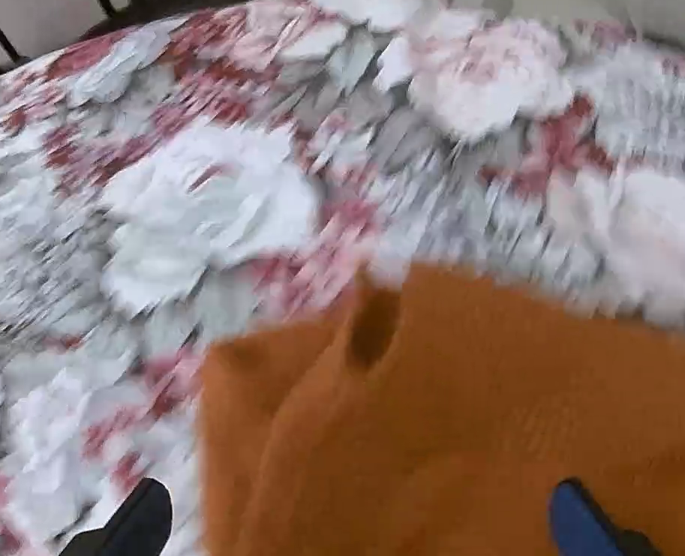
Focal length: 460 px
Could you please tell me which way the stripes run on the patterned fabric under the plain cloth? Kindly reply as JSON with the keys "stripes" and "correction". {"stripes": null, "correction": "The patterned fabric has flowers on it, not stripes."}
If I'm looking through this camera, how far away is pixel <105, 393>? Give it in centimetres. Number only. 19.6
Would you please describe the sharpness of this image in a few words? Blurry, with visible motion blur.
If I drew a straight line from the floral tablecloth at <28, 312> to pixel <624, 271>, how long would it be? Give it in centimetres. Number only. 31.4
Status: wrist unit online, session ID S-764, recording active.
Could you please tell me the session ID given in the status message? The session ID is S-764.
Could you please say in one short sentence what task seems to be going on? The gripper seems to be handling or folding a piece of orange-brown cloth on a patterned surface.
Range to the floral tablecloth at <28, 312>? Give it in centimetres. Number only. 21.9
